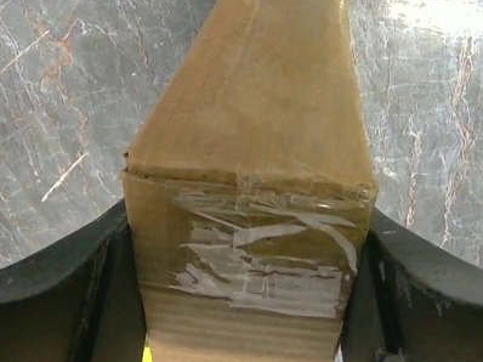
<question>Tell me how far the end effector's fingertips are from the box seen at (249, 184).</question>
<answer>About 5.7 cm.</answer>
